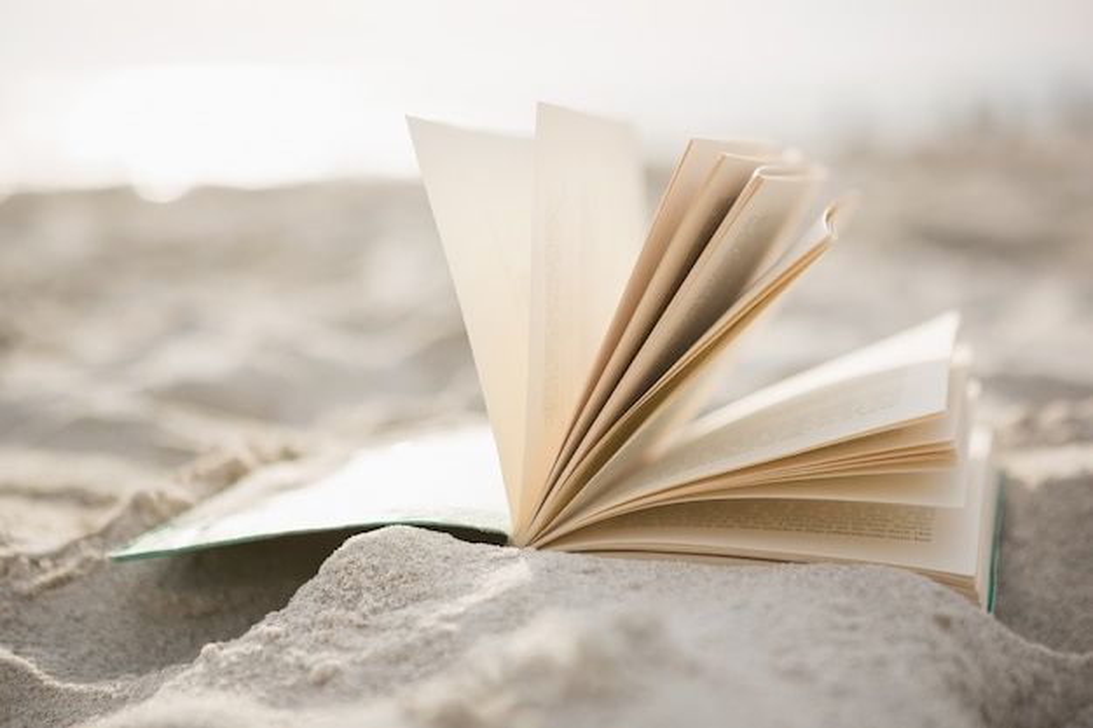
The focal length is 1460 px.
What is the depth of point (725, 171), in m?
0.409
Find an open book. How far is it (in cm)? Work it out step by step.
Location: (652, 370)
Edge pixels: (128, 545), (987, 440)
Apparent size = sqrt((987 - 128)^2 + (545 - 440)^2) = 865 px
Real size ≈ 25.0 cm
Depth = focal length * real size / apparent size = 1460 * 25.0 / 865 = 42.2 cm
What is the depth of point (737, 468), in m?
0.407
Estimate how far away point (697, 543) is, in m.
0.406
